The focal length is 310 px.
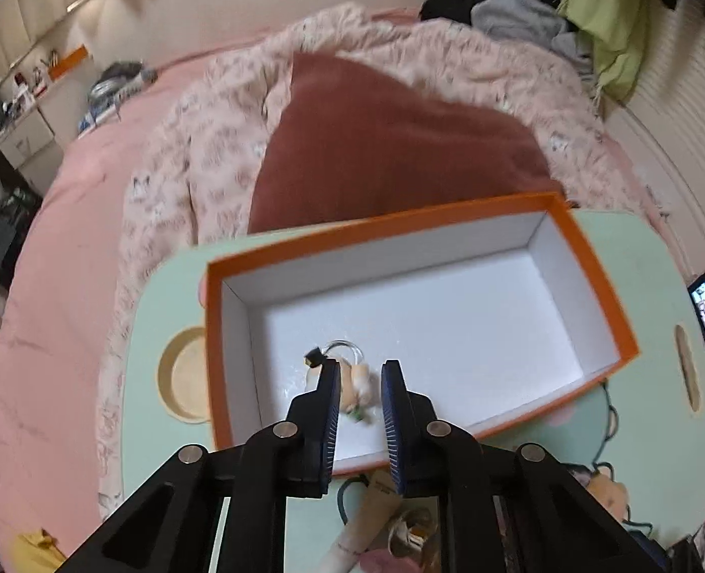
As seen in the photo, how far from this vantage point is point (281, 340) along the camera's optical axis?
21.2 cm

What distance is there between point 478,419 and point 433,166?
0.200 metres

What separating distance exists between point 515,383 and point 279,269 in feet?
0.578

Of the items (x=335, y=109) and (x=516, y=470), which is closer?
(x=516, y=470)

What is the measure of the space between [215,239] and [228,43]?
3.322ft

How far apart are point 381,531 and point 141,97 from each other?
4.318 ft

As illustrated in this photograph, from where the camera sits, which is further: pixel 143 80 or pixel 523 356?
pixel 143 80

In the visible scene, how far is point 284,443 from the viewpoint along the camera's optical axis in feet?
0.228

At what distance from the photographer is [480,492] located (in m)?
0.050

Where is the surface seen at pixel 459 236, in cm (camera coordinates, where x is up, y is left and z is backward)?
(3.4, -7.3, -20.2)

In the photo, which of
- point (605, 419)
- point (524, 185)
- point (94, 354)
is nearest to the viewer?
point (605, 419)

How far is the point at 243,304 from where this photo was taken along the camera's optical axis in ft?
0.696

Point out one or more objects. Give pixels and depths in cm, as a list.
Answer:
- orange box [607, 282]: 14.6 cm
- small tan figurine [357, 387]: 18.6 cm

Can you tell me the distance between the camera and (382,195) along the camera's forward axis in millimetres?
249

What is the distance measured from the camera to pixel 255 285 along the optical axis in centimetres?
20.0

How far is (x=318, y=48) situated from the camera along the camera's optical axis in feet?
2.017

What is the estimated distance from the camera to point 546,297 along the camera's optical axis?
0.692 feet

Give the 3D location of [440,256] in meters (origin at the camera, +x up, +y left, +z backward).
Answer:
(0.022, -0.063, -0.217)
